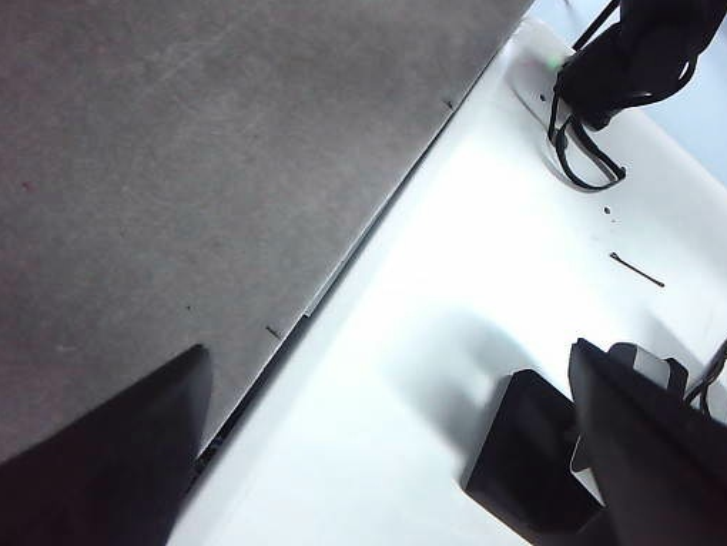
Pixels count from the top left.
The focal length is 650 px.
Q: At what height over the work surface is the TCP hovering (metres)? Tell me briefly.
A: The tips are 0.221 m up.
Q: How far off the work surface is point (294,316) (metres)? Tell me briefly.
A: It's 0.000 m up.
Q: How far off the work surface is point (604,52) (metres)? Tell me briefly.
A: It's 0.062 m up.
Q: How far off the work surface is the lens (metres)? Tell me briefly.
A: It's 0.330 m up.
